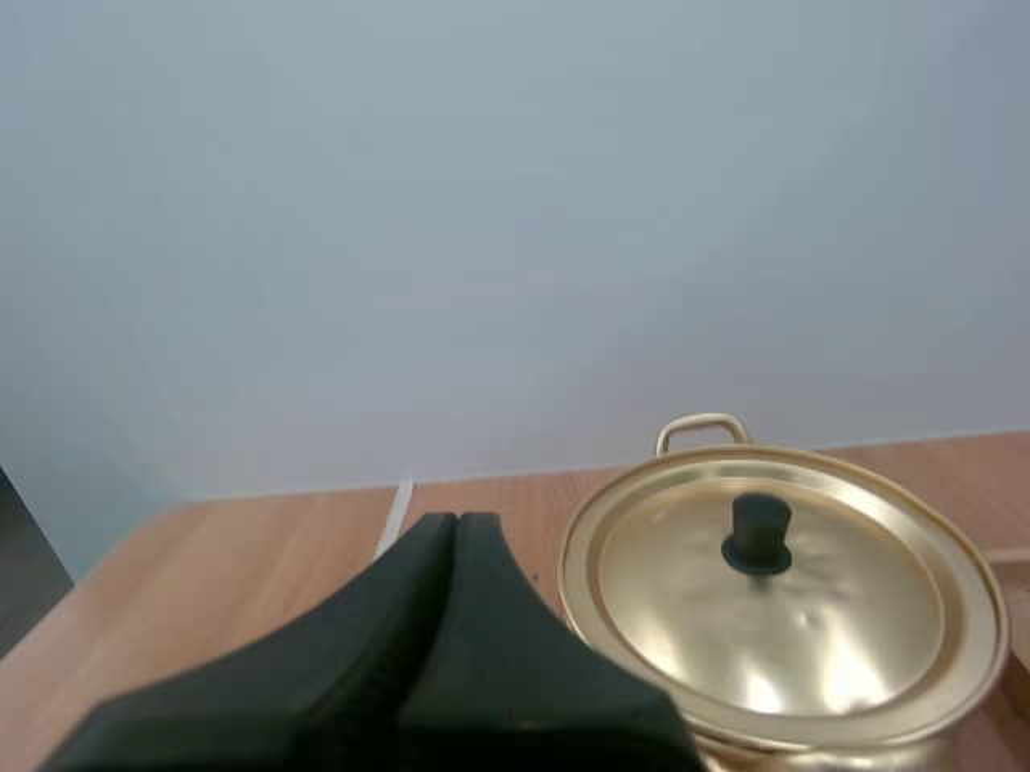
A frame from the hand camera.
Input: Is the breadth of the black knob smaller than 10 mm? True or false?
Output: False.
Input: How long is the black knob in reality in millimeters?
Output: ~33 mm.
